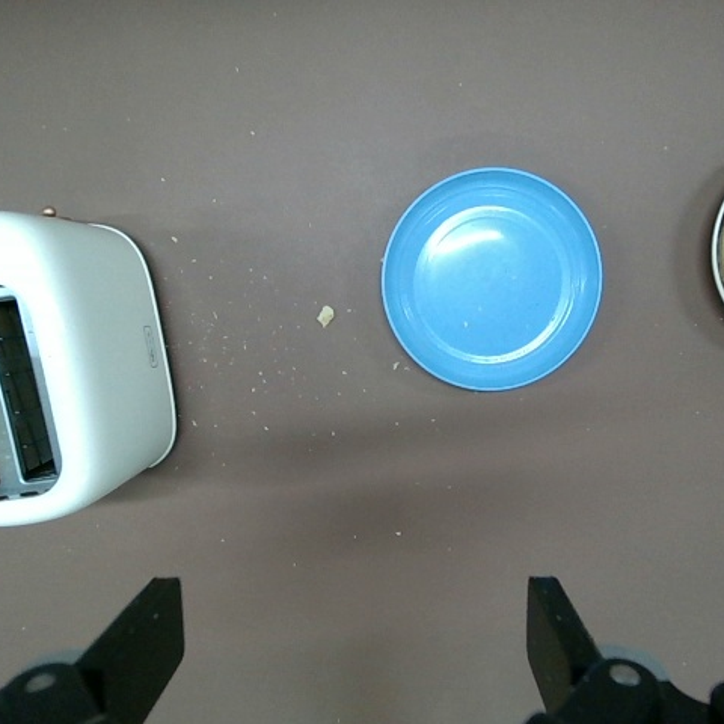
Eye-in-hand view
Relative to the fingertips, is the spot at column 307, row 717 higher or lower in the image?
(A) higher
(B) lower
B
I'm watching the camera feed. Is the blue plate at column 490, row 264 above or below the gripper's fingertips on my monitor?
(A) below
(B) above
B
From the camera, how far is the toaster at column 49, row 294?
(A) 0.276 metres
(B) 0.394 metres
B
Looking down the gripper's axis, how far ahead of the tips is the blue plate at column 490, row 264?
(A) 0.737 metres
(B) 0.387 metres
B
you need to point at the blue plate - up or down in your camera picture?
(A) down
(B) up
B
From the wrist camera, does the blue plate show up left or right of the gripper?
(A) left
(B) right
B
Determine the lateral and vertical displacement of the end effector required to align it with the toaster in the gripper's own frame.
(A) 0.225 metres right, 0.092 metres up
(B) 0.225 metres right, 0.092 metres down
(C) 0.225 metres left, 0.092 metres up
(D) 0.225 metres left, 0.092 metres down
C
